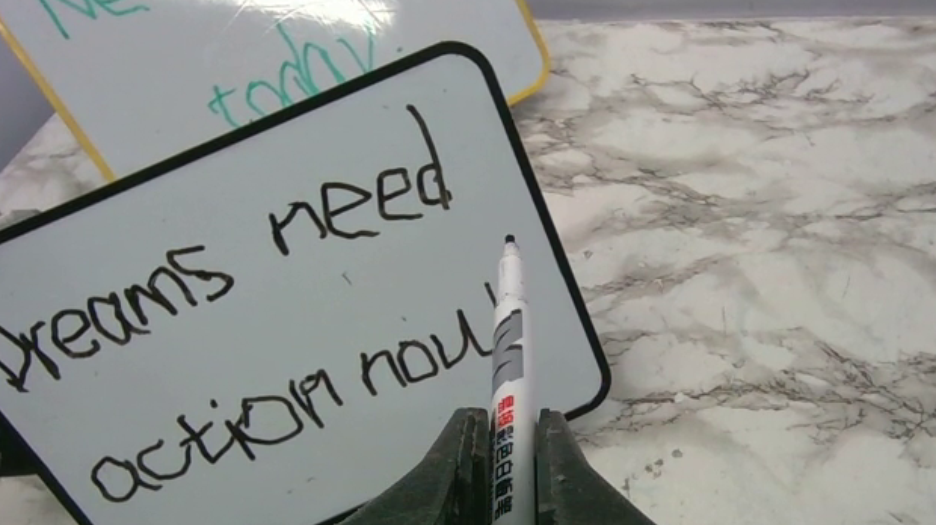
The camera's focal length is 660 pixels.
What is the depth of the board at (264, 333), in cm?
33.7
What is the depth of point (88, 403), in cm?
33.0
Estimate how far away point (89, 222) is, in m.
0.304
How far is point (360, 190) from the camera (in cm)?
31.9
